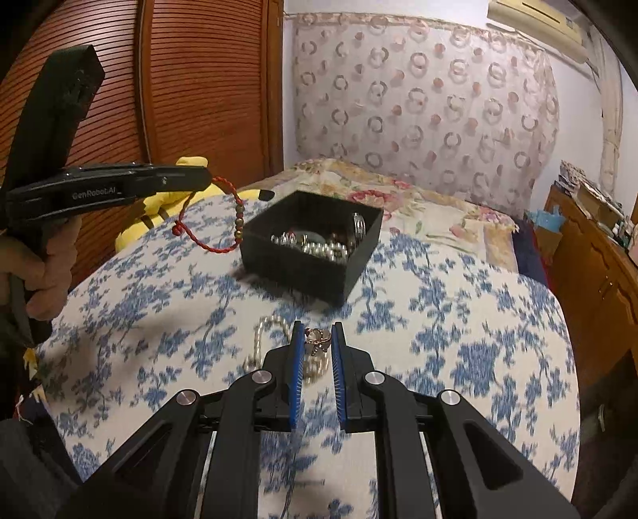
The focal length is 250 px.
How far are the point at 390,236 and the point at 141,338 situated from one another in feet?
1.15

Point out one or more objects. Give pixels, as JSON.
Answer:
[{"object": "red braided cord bracelet", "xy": [207, 218]}, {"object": "open black jewellery box", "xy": [311, 244]}, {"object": "small gold ring", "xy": [318, 341]}]

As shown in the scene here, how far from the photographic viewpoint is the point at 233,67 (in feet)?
2.66

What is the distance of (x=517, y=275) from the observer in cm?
28.2

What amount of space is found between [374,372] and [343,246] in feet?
0.68

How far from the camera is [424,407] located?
67mm

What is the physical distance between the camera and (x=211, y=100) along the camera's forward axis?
0.81 metres

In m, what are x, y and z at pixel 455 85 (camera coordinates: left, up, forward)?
(-1.049, 1.397, 1.251)

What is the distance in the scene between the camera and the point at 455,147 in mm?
1552

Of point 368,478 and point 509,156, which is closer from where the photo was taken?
point 368,478

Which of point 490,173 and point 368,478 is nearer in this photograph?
point 368,478

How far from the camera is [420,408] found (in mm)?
67

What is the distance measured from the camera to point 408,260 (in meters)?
0.31

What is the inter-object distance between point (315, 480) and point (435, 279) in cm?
25.2

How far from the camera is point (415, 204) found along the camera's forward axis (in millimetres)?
1117

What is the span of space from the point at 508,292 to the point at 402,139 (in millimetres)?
1893

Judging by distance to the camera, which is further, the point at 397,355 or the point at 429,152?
the point at 429,152

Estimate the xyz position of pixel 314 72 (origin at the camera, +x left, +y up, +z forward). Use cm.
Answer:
(2.9, 173.8, 165.4)
